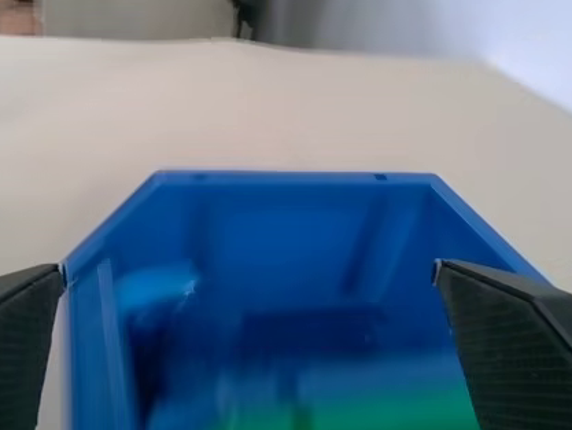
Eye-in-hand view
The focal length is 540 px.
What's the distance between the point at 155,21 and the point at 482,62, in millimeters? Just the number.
525
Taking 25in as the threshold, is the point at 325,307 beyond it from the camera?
no
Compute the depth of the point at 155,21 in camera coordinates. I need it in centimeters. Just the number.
91.6
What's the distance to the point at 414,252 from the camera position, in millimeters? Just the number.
274
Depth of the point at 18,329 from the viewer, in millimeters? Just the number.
74
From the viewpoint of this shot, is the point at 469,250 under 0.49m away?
yes
